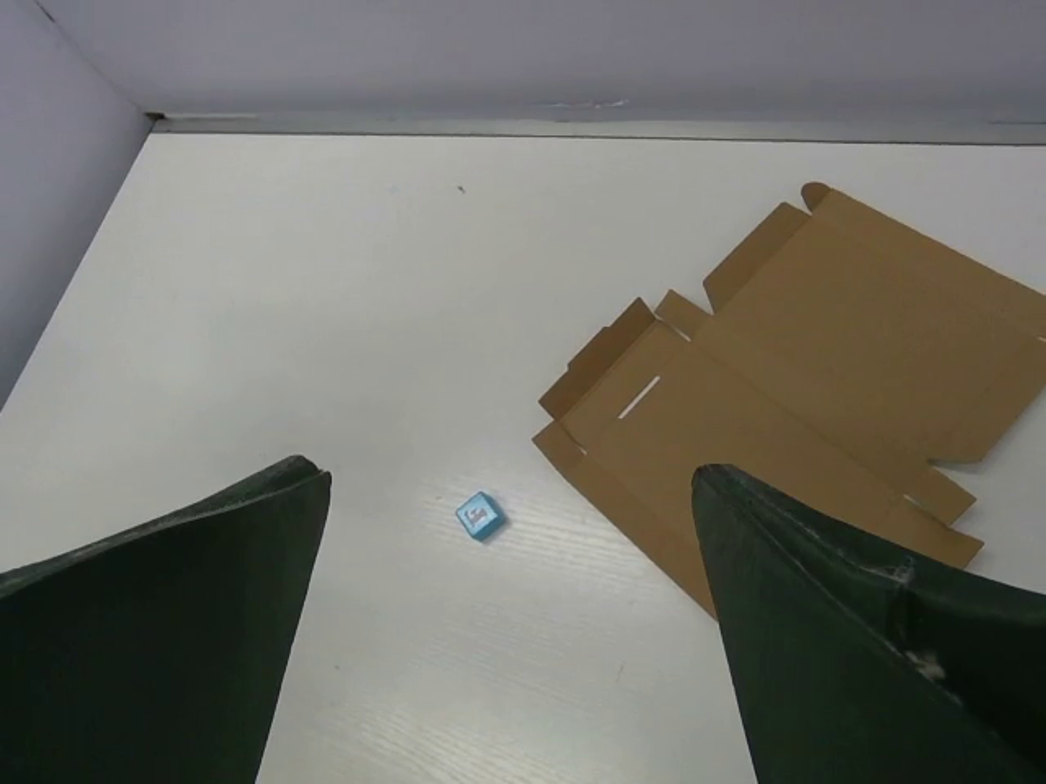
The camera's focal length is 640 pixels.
If the tiny blue cube seen at (481,515) were picked up and set down at the cardboard seen at (862,355), it would have traveled across the image to the right.
Considering only the image's vertical axis, the way the cardboard seen at (862,355) lies from the tiny blue cube seen at (481,515) is up.
